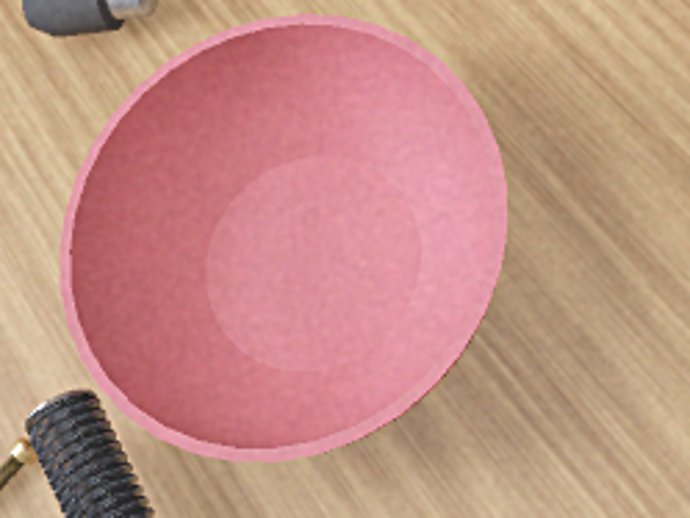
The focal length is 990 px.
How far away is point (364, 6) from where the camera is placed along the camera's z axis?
29.4 cm

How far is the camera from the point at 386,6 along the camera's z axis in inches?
11.49

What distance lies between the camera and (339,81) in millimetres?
267

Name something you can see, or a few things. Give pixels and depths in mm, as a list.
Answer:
- plug [87,1]: 300 mm
- bowl [284,239]: 274 mm

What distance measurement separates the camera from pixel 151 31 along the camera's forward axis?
31.3cm

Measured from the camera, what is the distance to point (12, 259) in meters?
0.301

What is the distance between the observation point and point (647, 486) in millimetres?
233
